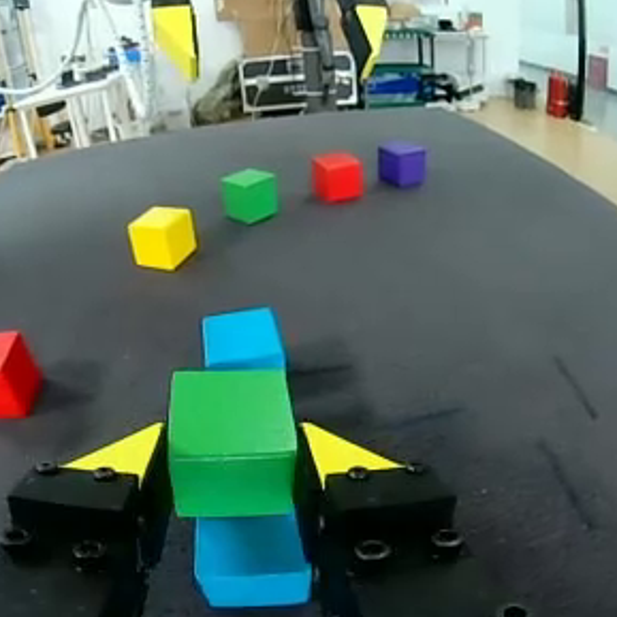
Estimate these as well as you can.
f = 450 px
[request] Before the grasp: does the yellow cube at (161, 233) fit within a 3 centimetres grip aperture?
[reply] No
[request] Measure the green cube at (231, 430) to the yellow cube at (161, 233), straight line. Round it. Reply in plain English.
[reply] Estimated: 19 centimetres.
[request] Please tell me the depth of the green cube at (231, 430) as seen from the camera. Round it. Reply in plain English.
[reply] Its depth is about 10 centimetres.
